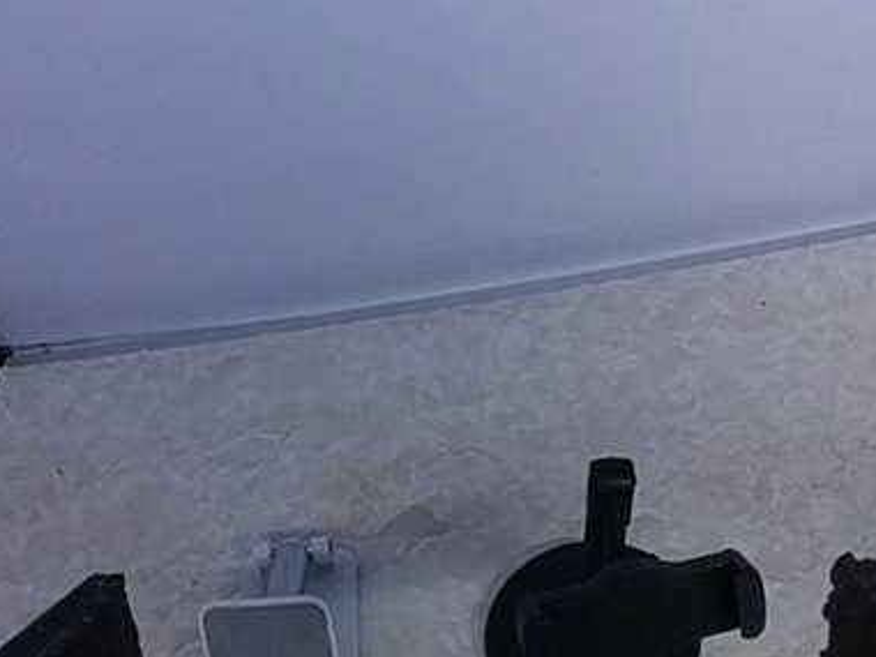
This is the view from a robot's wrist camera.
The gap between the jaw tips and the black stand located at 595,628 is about 163 millimeters.
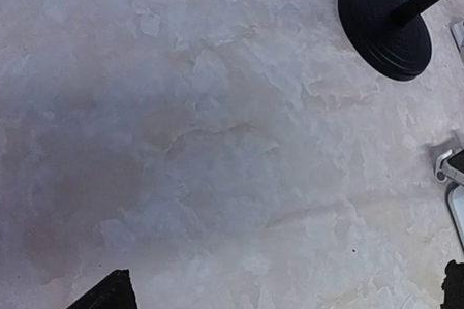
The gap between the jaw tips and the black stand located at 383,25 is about 278 millimeters.
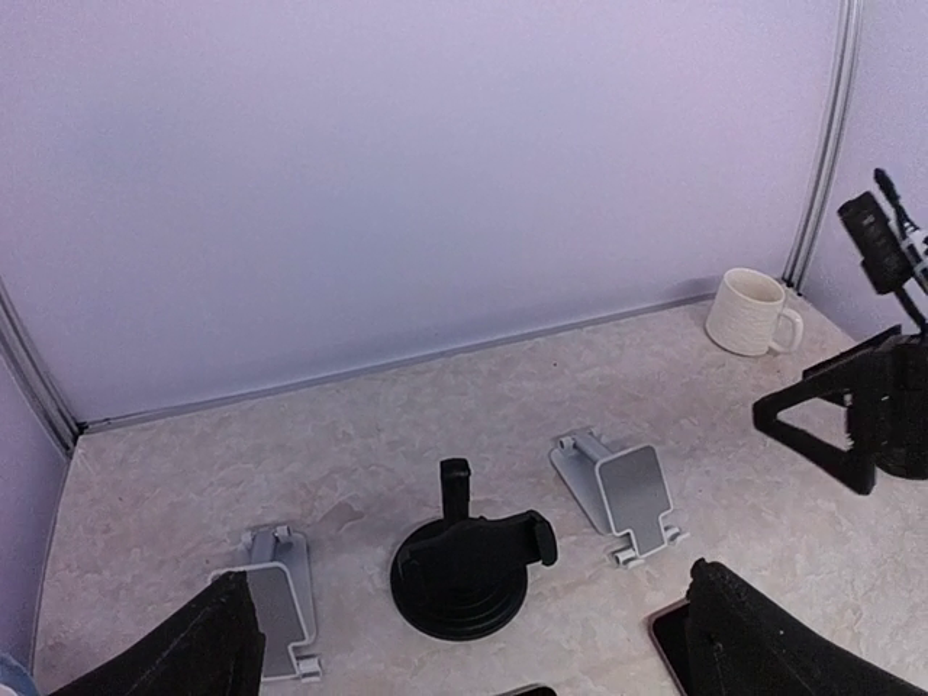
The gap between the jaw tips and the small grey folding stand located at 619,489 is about 346 millimeters.
